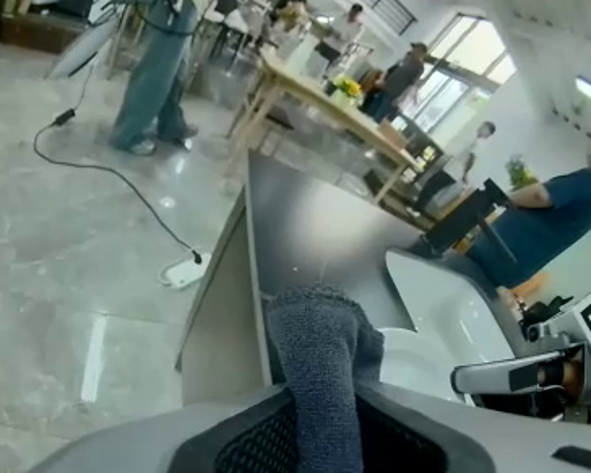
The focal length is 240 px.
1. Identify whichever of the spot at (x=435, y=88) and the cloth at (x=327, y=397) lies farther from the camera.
spot at (x=435, y=88)
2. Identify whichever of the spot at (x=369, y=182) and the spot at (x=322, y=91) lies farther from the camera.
spot at (x=369, y=182)
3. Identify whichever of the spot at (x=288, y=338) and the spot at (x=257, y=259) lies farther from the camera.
spot at (x=257, y=259)
